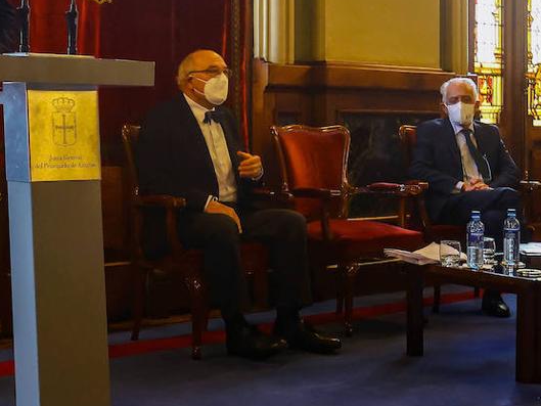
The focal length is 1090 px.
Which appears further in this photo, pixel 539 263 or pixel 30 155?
pixel 539 263

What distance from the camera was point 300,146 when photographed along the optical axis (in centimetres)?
498

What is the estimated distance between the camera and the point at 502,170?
5.44 metres

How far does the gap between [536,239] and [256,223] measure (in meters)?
3.17

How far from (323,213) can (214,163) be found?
1.63ft

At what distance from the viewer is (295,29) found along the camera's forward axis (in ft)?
18.0

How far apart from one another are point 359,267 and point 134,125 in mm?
1212

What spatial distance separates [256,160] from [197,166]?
29 centimetres

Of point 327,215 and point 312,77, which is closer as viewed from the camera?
point 327,215

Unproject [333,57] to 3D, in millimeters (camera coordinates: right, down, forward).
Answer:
(319, -736, 5531)

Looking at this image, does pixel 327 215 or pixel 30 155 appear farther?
pixel 327 215

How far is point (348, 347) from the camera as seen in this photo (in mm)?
4361

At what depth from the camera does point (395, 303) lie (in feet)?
18.0

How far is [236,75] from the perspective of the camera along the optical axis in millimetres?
5051

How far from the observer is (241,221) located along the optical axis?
4.33 metres

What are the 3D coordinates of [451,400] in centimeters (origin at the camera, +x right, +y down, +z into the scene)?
(57, 62, 354)

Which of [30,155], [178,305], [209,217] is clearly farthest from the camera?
[178,305]

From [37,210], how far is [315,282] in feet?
11.0

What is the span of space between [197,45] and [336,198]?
92cm

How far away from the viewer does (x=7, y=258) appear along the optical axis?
4181mm

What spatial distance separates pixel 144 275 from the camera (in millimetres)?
4712

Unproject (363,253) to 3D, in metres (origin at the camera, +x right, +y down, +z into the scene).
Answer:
(0.38, 0.20, 4.54)

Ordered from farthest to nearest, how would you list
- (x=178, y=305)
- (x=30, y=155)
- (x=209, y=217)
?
(x=178, y=305)
(x=209, y=217)
(x=30, y=155)
